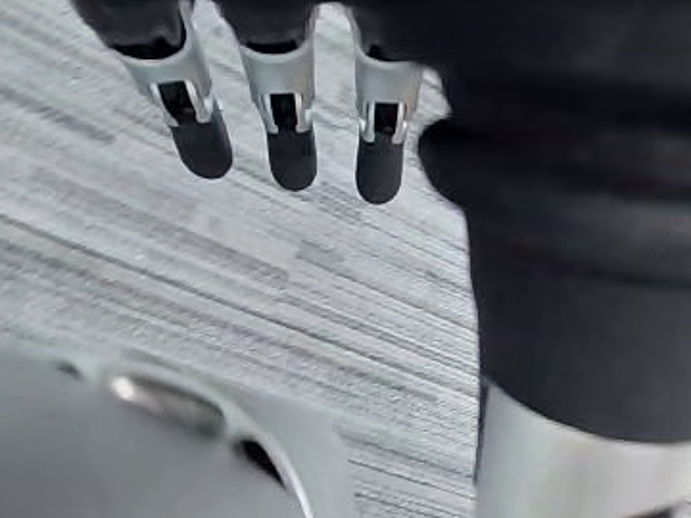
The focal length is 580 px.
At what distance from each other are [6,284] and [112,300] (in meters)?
0.08

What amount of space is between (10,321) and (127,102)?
224 millimetres

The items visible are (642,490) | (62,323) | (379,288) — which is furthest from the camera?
(379,288)

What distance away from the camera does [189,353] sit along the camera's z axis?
0.55 meters

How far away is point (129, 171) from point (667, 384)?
1.799ft

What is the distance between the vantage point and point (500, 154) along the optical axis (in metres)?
0.06

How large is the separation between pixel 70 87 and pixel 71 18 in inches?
2.62

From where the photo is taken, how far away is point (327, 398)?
22.94 inches

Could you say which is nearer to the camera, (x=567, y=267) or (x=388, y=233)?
(x=567, y=267)

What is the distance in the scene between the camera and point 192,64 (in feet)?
0.46

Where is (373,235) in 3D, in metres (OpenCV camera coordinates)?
(0.030, -0.025, 0.630)

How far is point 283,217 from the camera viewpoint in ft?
1.97

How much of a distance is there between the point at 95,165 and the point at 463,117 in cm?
54.8

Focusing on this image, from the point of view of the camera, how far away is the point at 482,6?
49 mm

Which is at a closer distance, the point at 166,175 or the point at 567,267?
the point at 567,267

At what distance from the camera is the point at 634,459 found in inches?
3.31

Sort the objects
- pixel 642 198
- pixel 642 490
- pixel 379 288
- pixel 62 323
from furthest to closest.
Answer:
pixel 379 288 > pixel 62 323 > pixel 642 490 > pixel 642 198

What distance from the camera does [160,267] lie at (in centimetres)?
55.1

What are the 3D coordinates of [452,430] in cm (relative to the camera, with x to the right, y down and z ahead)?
(11.8, 19.2, 62.3)

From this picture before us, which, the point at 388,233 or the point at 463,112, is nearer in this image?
the point at 463,112

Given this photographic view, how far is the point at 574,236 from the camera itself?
66 millimetres

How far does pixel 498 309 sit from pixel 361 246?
543 mm

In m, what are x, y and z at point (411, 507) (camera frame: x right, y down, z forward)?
(0.070, 0.265, 0.593)
